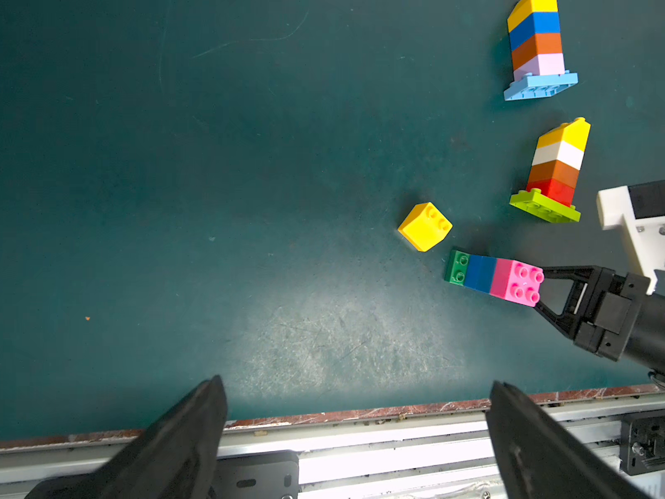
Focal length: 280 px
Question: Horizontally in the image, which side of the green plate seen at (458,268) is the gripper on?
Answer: Left.

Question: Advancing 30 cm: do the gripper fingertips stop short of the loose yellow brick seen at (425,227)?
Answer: No.

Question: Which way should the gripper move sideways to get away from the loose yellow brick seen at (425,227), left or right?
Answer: Left.

